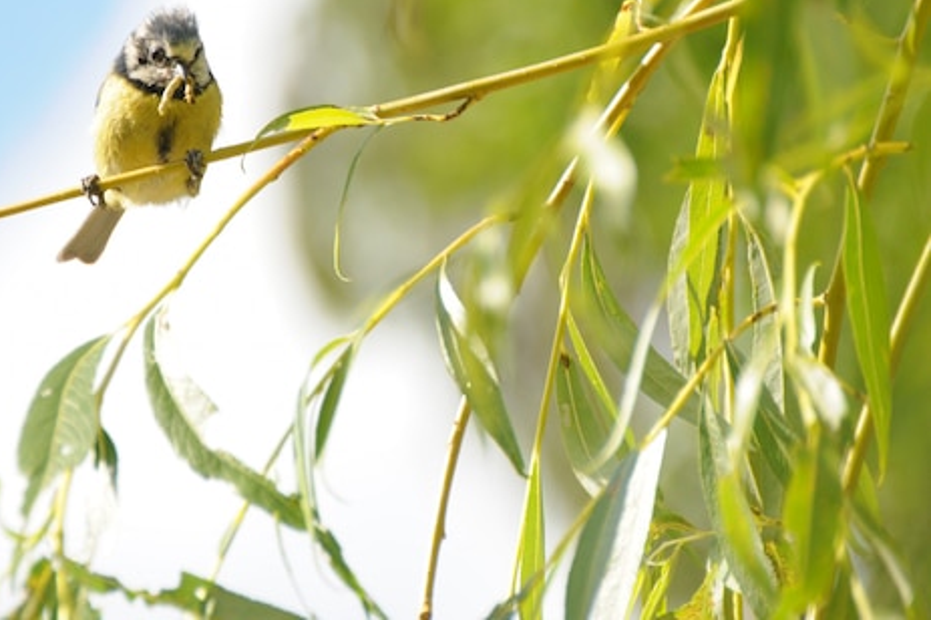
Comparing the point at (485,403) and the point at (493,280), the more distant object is the point at (485,403).
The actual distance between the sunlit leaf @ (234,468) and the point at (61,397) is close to 2.6 inches.
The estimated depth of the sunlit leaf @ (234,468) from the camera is 35.5 inches.
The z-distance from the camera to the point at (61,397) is 35.5 inches.
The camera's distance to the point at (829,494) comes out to 32.0 inches.
